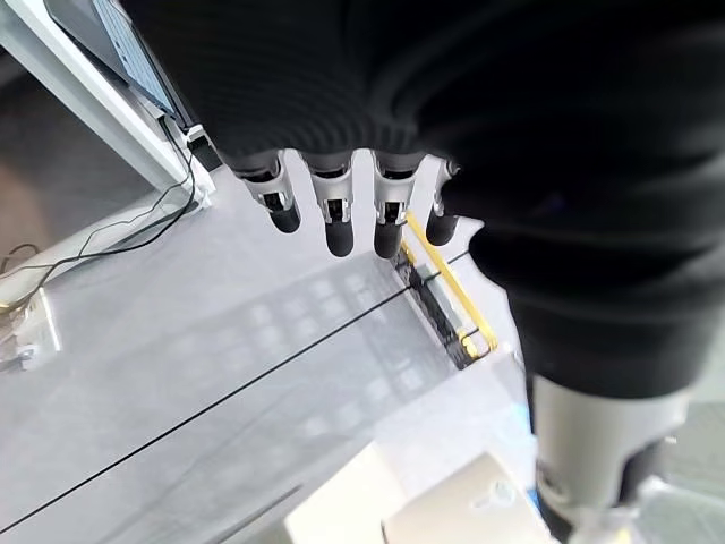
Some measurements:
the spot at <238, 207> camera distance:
75 centimetres
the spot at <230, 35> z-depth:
6 centimetres
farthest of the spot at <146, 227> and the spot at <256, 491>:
The spot at <146, 227>
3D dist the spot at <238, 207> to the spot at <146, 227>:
19 centimetres
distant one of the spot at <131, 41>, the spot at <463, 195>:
The spot at <131, 41>
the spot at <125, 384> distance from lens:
64 centimetres
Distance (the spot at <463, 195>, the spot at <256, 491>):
66 centimetres
